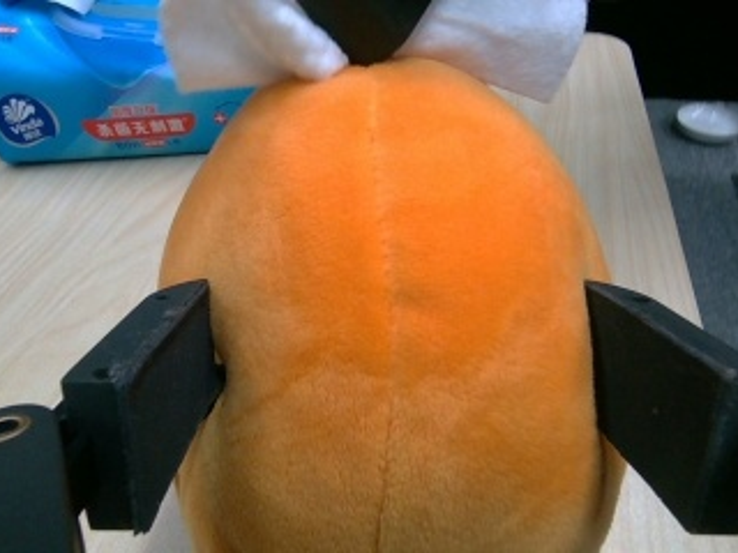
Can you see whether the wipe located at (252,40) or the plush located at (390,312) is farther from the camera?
The wipe.
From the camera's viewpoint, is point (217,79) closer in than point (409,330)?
No.
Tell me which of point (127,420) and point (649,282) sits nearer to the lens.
Point (127,420).
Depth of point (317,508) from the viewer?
72 mm.
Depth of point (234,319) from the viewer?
82 mm.
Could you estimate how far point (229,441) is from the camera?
80 mm.
